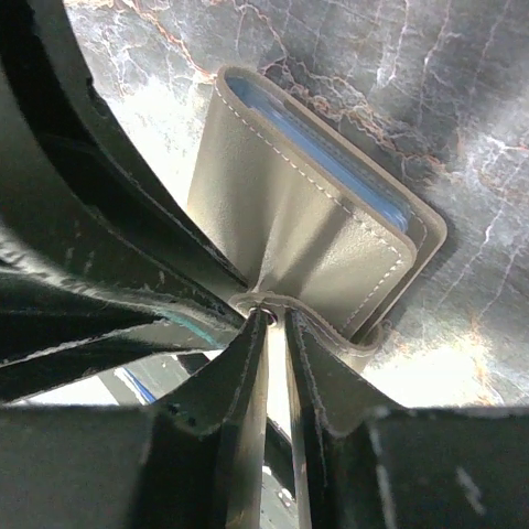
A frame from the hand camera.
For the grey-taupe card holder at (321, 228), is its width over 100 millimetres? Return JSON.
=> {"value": false}
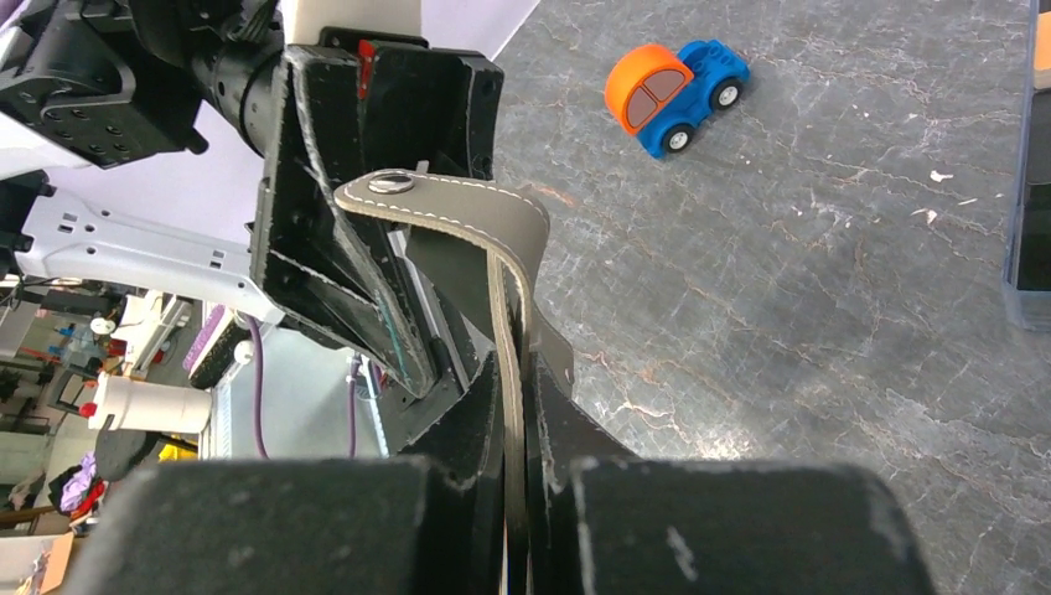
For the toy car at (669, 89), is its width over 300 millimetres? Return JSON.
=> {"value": false}
